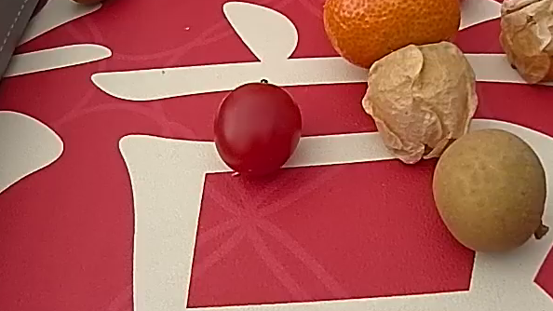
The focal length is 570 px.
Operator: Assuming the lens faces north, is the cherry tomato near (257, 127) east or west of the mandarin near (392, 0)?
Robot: West.
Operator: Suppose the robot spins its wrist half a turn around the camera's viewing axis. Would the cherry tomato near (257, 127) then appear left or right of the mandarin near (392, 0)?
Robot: Right.
